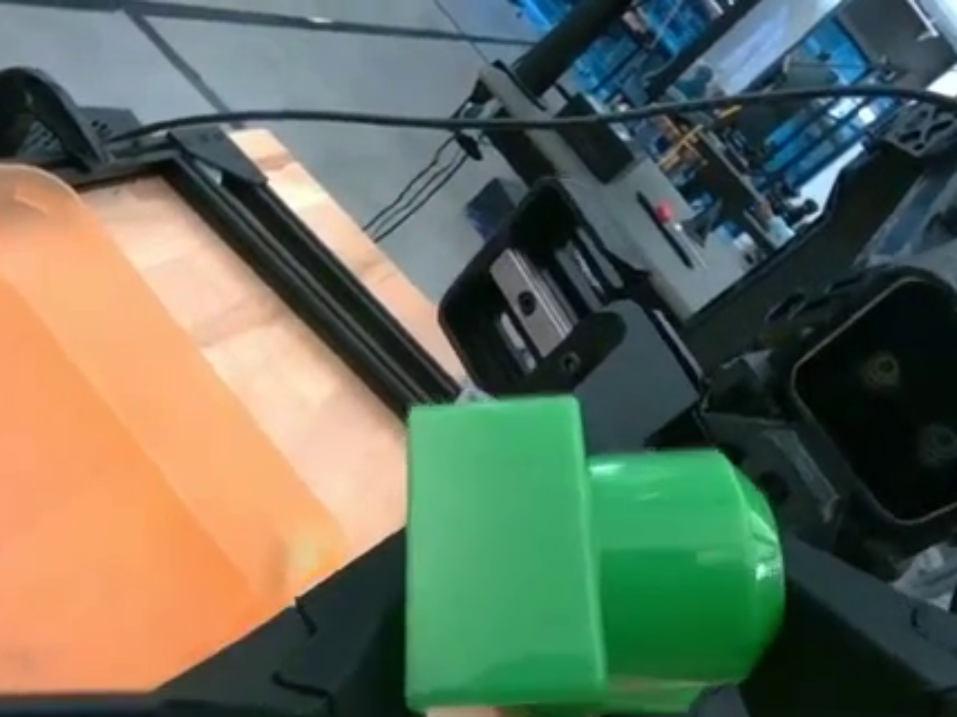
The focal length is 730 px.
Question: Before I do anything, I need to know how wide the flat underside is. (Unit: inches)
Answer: Around 0.7 inches across.

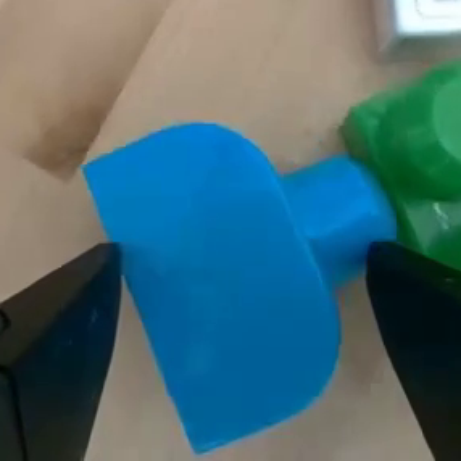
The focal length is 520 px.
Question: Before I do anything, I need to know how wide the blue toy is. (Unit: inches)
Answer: Around 2.2 inches across.

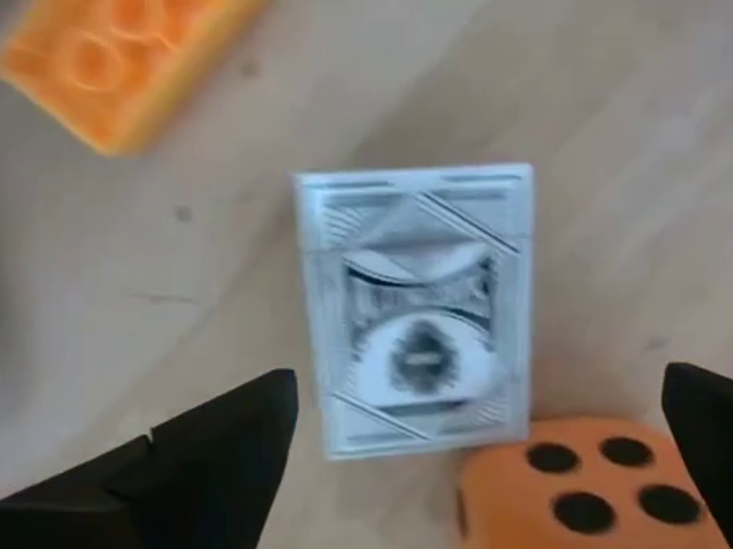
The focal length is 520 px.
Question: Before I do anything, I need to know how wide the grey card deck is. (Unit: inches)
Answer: Around 2.6 inches across.

